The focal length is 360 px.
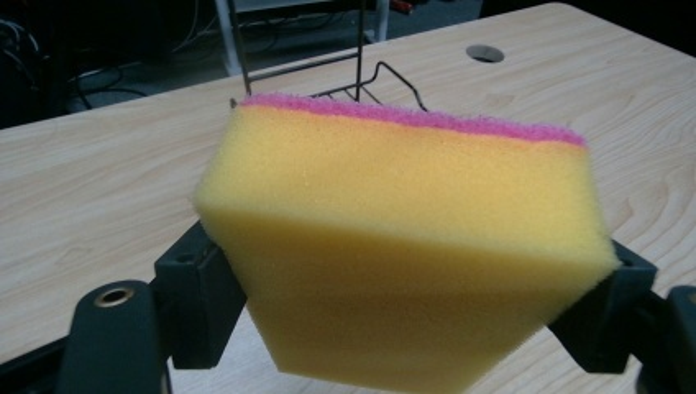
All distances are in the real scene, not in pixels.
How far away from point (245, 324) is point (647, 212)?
1.066 feet

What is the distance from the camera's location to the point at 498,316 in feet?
0.202

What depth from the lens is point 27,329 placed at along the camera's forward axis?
0.211 meters

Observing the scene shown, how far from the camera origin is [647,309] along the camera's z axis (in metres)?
0.066

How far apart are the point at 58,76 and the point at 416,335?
1774 mm

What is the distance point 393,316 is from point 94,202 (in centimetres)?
29.4

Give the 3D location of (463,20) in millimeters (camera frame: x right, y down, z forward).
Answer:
(693, -1063, 2130)

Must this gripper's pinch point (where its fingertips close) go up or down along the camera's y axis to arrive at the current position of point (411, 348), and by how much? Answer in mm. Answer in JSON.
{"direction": "down", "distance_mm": 27}

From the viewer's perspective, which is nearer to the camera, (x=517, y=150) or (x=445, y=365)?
(x=517, y=150)

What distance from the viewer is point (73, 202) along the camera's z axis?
0.275m

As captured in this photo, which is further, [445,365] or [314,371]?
[314,371]

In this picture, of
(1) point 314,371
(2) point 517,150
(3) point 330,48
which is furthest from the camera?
(3) point 330,48

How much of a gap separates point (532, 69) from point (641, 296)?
1.468 ft

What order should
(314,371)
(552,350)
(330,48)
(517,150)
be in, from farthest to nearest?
(330,48) > (552,350) > (314,371) > (517,150)

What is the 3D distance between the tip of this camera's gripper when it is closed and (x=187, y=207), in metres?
0.211

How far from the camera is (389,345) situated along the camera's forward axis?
0.081 meters

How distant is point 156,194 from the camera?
284mm

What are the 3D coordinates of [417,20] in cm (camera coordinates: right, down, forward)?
(41.1, -104.7, 209.9)

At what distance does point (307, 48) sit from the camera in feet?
5.982

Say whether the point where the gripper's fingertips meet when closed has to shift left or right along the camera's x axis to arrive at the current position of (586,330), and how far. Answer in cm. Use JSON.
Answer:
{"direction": "right", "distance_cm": 3.9}

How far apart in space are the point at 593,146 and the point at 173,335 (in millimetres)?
394

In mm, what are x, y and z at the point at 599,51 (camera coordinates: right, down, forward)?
(340, -197, 478)

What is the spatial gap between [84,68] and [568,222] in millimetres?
2036

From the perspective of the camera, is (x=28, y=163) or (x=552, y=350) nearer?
(x=552, y=350)

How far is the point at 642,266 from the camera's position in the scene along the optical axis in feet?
0.222

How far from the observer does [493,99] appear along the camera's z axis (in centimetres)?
39.2

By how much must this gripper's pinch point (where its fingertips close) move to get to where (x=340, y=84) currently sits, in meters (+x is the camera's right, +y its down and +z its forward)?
(-0.018, -0.135, 0.288)
